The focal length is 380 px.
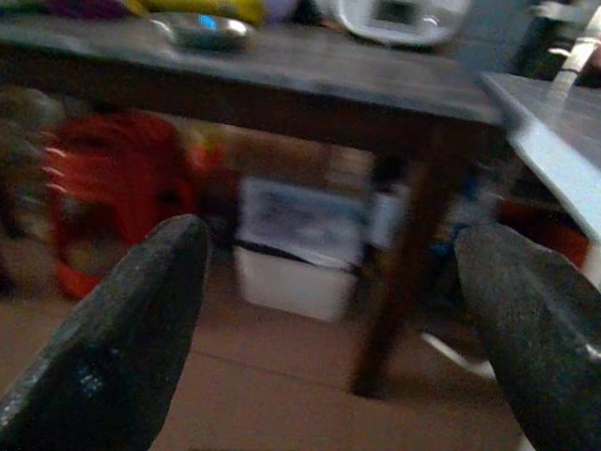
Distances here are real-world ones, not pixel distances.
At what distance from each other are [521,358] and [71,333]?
0.256 ft

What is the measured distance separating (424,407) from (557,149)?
66.9 centimetres

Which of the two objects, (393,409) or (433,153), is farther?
(393,409)

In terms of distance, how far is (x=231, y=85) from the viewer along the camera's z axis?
0.53m

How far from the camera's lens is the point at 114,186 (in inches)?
33.14

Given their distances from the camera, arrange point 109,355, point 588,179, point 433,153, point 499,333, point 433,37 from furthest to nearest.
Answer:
point 433,37
point 433,153
point 588,179
point 499,333
point 109,355

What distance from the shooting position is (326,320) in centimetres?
103.9

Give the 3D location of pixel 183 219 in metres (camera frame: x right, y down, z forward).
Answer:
(-0.028, 0.000, 0.092)

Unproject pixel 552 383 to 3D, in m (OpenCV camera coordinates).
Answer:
(0.042, 0.028, 0.063)

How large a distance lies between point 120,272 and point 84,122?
100.1 centimetres

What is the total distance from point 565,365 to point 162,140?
2.999 ft

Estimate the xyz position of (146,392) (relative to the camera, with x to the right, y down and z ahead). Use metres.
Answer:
(-0.026, 0.029, 0.064)

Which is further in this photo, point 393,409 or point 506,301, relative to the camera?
point 393,409

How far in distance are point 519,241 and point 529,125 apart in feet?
1.56

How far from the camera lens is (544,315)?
0.07 meters

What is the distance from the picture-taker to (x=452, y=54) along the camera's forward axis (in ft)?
2.65

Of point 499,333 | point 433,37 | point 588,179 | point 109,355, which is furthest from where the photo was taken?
point 433,37

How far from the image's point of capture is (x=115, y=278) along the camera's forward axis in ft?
0.22

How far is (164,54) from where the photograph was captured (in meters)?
0.52

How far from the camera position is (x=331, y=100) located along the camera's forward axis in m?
0.51

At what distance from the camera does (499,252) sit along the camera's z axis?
3.22 inches

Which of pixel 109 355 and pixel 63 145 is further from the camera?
pixel 63 145

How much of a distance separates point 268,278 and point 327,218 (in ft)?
0.72
